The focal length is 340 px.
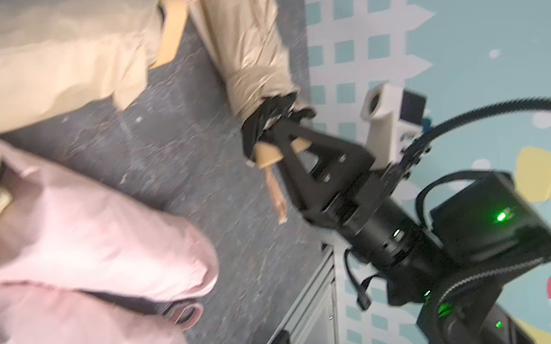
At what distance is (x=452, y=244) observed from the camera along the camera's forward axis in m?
0.298

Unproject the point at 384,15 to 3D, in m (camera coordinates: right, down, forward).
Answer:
(0.145, -0.204, 0.529)

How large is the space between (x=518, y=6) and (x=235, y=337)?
1.627ft

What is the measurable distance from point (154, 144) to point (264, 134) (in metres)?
0.099

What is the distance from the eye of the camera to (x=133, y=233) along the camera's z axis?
203mm

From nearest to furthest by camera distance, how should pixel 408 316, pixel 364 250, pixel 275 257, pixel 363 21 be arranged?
pixel 364 250 → pixel 275 257 → pixel 363 21 → pixel 408 316

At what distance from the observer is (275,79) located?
12.82 inches

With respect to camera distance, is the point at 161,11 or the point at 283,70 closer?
the point at 161,11

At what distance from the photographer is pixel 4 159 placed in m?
0.144

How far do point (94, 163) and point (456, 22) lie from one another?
1.560 ft

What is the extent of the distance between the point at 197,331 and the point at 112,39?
281 mm

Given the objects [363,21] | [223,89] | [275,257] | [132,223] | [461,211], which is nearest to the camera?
[132,223]

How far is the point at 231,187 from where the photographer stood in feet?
1.269

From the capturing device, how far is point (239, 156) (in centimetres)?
39.6

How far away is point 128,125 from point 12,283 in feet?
0.444

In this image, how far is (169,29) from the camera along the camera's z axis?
0.761ft

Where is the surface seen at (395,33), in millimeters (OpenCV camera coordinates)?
(160, -180, 531)

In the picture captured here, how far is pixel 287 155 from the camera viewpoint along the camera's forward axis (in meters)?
0.314

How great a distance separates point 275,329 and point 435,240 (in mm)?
277

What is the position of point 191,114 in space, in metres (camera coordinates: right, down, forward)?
(-0.081, -0.052, 0.318)

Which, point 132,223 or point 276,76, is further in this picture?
point 276,76

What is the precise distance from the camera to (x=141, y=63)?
0.211 m

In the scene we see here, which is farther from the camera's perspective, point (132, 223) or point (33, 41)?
point (132, 223)
